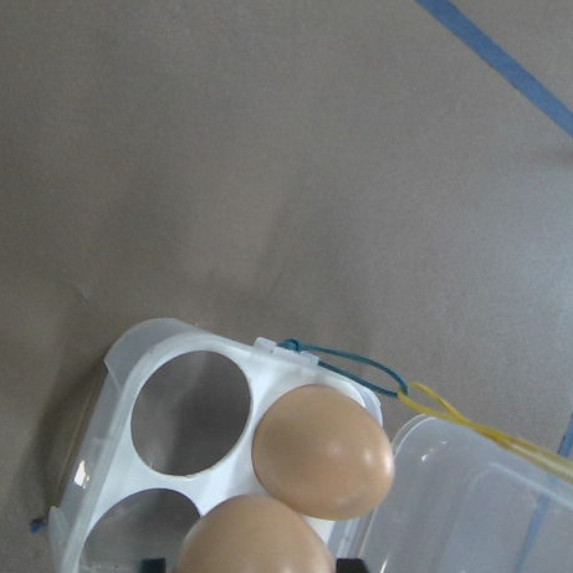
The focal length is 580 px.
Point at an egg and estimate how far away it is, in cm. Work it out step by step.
Pixel: (322, 455)
Edge pixels: (263, 417), (386, 492)
Apparent span = sqrt((386 - 263)^2 + (492 - 417)^2) = 144 px
True span: about 4.6 cm
Depth = focal length * true span / apparent span = 580 * 4.6 / 144 = 18.5 cm
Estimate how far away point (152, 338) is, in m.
0.199
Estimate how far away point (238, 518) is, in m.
0.156
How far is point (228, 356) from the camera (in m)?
0.191
